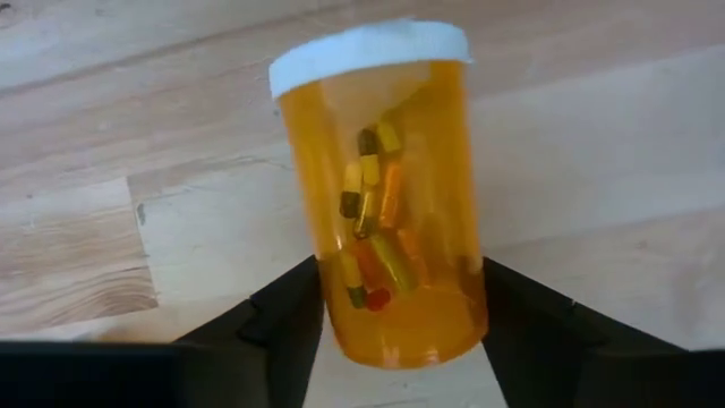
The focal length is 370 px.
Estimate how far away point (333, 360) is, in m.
0.116
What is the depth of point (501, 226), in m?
0.108
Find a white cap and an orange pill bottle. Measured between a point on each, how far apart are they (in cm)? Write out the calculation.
White cap: pixel (397, 41), depth: about 7.7 cm
Orange pill bottle: pixel (368, 92), depth: about 7.9 cm
Difference in the image plane: about 1.2 cm
Depth difference = 7.9 - 7.7 = 0.2 cm
Total distance = sqrt(difference in the image plane^2 + depth difference^2) = sqrt(1.2^2 + 0.2^2) = 1.2 cm
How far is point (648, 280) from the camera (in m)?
0.106
